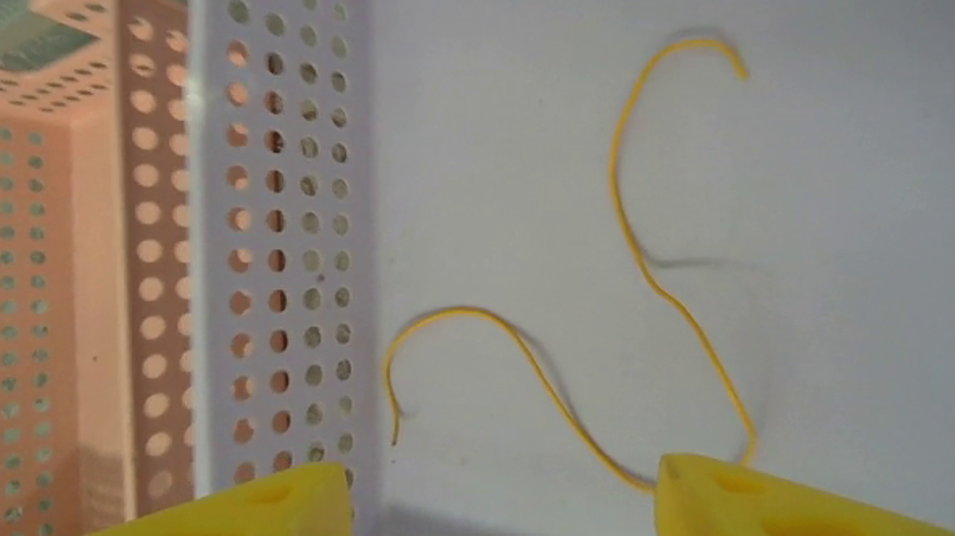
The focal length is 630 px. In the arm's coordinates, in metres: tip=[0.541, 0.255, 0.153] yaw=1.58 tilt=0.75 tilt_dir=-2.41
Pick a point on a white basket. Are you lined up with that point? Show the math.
White basket: at (483, 7)
Spot straight below the gripper: (707, 388)
Error right in the picture ≈ -0.076 m
Error up in the picture ≈ 0.144 m
Picture right, in the arm's axes = (cos(yaw), sin(yaw)) = (cos(1.58), sin(1.58)) = (-0.009, 1.000)
Picture up, in the arm's axes = (-sin(yaw), cos(yaw)) = (-1.000, -0.009)
Move = error right × picture right + error up × picture up = -0.076 × (-0.009, 1.000) + 0.144 × (-1.000, -0.009) = (-0.143, -0.077) m
Goal = tip + move = (0.541, 0.255) + (-0.143, -0.077) = (0.398, 0.178) m
Length of the move = √((-0.143)² + (-0.077)²) = 0.162 m
Lined up (within 0.02 m)? 0.162 ≥ 0.02, so no
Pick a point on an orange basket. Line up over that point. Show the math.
Orange basket: at (82, 177)
Spot straight below the gripper: (707, 388)
Error right in the picture ≈ -0.374 m
Error up in the picture ≈ 0.112 m
Picture right, in the arm's axes = (cos(yaw), sin(yaw)) = (cos(1.58), sin(1.58)) = (-0.009, 1.000)
Picture up, in the arm's axes = (-sin(yaw), cos(yaw)) = (-1.000, -0.009)
Move = error right × picture right + error up × picture up = -0.374 × (-0.009, 1.000) + 0.112 × (-1.000, -0.009) = (-0.109, -0.375) m
Goal = tip + move = (0.541, 0.255) + (-0.109, -0.375) = (0.432, -0.120) m
Length of the move = √((-0.109)² + (-0.375)²) = 0.391 m
Lined up before moving (within 0.02 m)? 0.391 ≥ 0.02, so no
